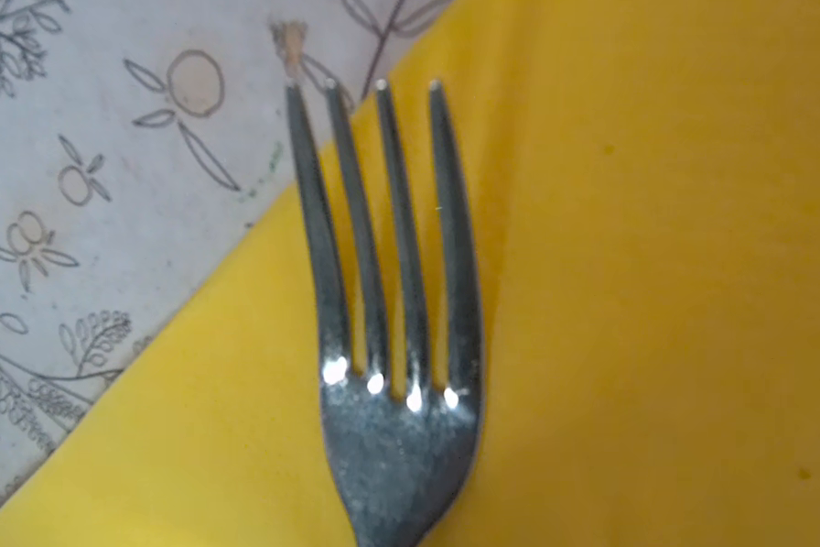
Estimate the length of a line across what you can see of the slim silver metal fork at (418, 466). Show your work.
True size ~ 2.0 cm
Edge pixels: (332, 474), (472, 462)
Apparent size = sqrt((472 - 332)**2 + (474 - 462)**2) = 141 px
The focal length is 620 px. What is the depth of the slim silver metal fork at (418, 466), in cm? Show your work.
Depth = focal length * true size / apparent size = 620 * 2.0 / 141 = 8.8 cm
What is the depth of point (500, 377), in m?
0.076
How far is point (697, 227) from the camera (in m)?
0.064
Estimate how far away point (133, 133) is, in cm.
8.8
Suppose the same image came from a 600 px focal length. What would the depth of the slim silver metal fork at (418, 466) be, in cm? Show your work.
Depth = focal length * true size / apparent size = 600 * 2.0 / 141 = 8.5 cm
